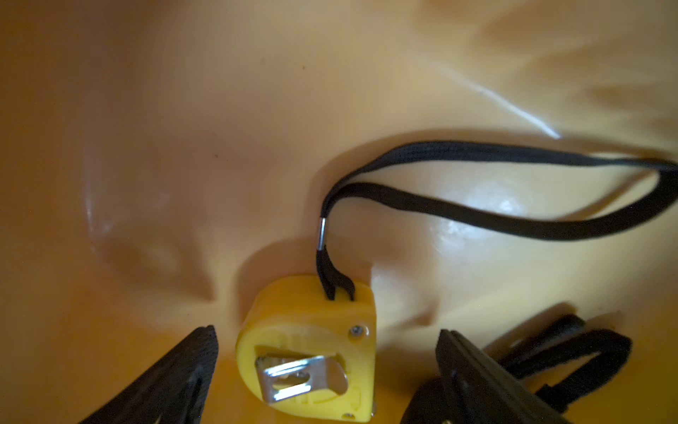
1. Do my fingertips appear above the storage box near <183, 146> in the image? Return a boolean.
False
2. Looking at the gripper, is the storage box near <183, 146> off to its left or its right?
left
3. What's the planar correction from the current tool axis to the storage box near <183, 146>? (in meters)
left: 0.048 and up: 0.069
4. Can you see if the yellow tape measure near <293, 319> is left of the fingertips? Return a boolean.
True
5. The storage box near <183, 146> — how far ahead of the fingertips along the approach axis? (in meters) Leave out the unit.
0.017
